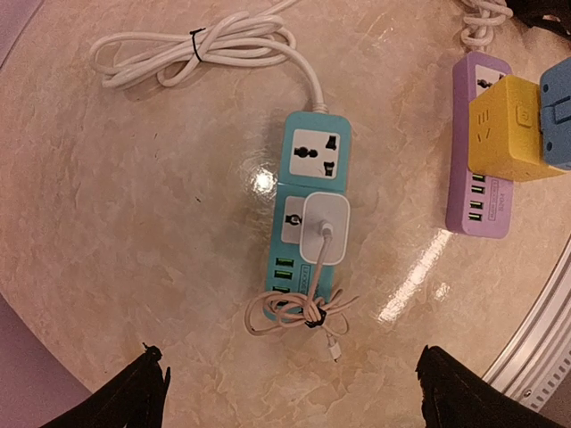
**Question:** Checking: how far is the spot at 345,155 from my camera right now (millimeters)?
**Answer:** 224

**Question:** What depth does the camera see the spot at 207,49 at (millimeters)?
**Answer:** 232

**Question:** How far away does the spot at 371,173 sit from the point where this was shot (millimeters)?
**Answer:** 252

**Question:** What's the camera depth reading for the spot at 186,221 (millimeters)?
**Answer:** 264

**Question:** Give me the depth of the spot at 94,83. Report lengths in millimeters.
**Answer:** 267

**Question:** distance from camera to the spot at 193,283 (millimeters)?
**Answer:** 266

**Question:** Check whether the distance from the camera to the spot at 52,78 exceeds 200 mm. (Y/N)
**Answer:** Y

